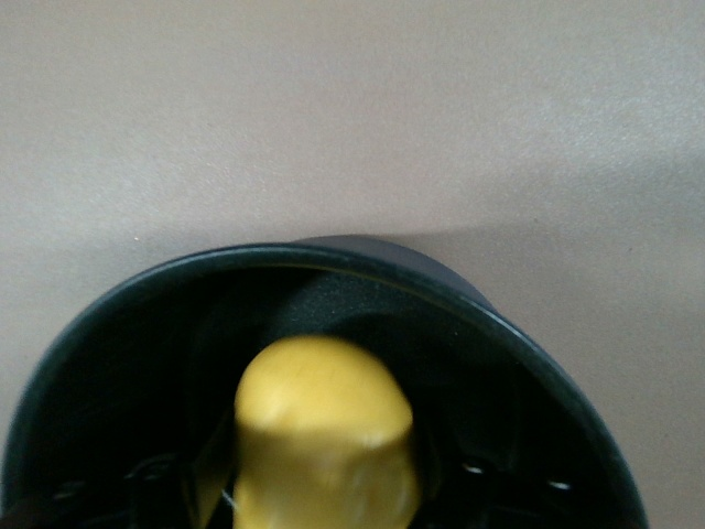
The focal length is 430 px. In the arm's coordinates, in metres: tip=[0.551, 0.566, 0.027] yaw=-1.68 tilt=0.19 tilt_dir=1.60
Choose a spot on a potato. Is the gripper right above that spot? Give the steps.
Potato: at (323, 435)
Spot straight below the gripper: (327, 421)
Error right in the picture ≈ 0.008 m
Error up in the picture ≈ 0.016 m (measured in the arm's xy plane; from this camera angle, the point appears below the landing spot)
Picture right, in the arm's axes = (cos(yaw), sin(yaw)) = (cos(-1.68), sin(-1.68)) = (-0.109, -0.994)
Picture up, in the arm's axes = (-sin(yaw), cos(yaw)) = (0.994, -0.109)
Move = error right × picture right + error up × picture up = 0.008 × (-0.109, -0.994) + 0.016 × (0.994, -0.109) = (0.015, -0.010) m
New position = tip + move = (0.551, 0.566) + (0.015, -0.010) = (0.566, 0.556) m
Length of the move = √(0.015² + (-0.010)²) = 0.018 m
Lined up (within 0.02 m)? 0.018 < 0.02, so yes
